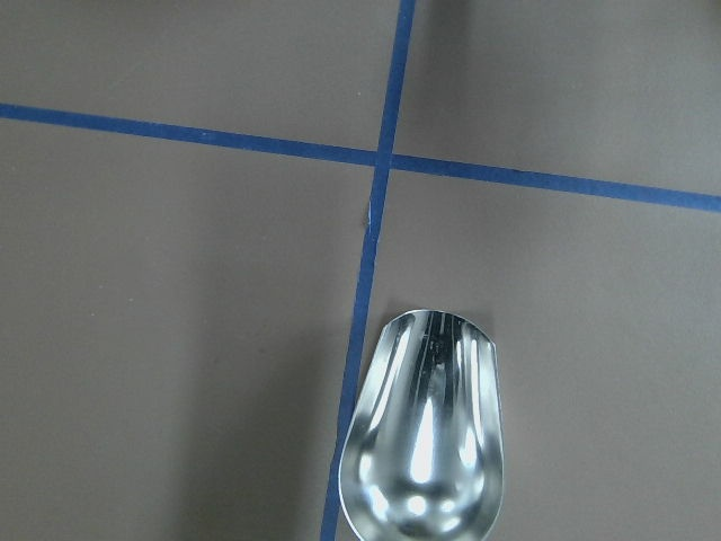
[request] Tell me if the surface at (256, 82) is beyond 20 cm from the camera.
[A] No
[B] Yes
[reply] B
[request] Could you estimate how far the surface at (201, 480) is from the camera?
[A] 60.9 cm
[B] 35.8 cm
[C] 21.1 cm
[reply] B
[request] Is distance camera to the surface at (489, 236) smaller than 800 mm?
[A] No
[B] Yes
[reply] B
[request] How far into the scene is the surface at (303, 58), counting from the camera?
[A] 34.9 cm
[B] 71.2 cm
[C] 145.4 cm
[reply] A
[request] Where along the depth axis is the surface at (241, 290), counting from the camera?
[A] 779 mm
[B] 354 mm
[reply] B
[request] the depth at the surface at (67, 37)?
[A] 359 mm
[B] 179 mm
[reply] A
